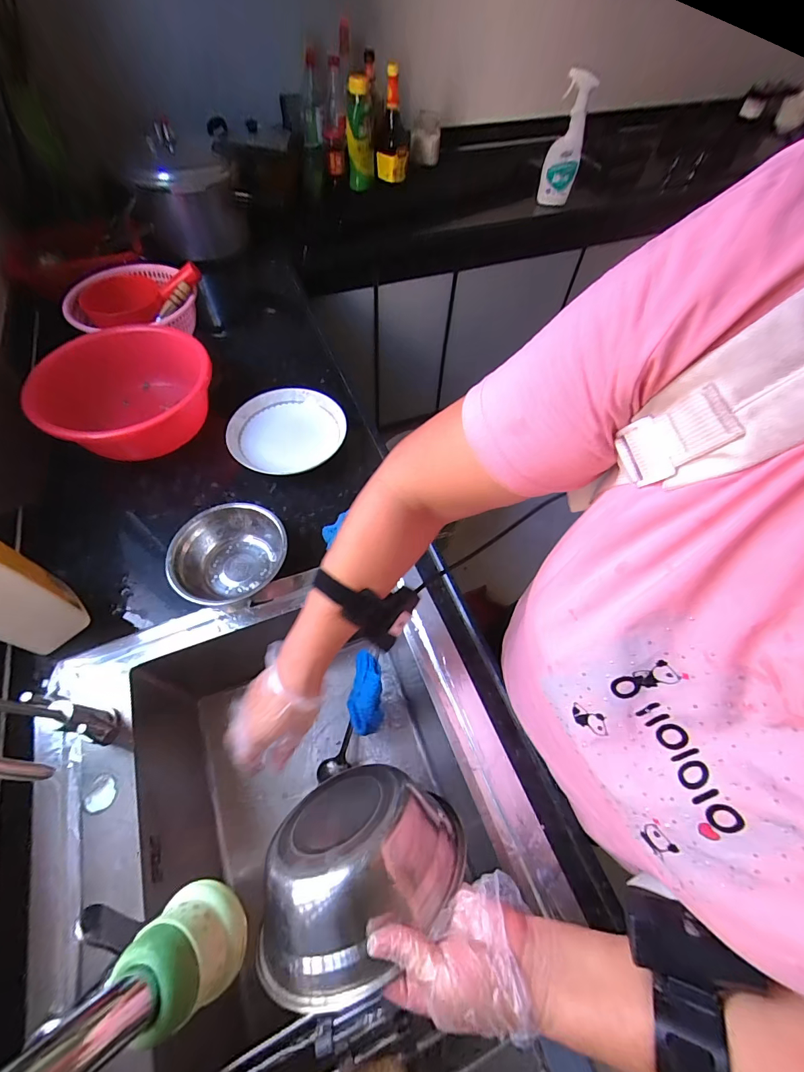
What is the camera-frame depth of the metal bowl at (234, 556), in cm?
58.9
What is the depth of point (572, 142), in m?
1.06
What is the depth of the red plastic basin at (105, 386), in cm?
71.5
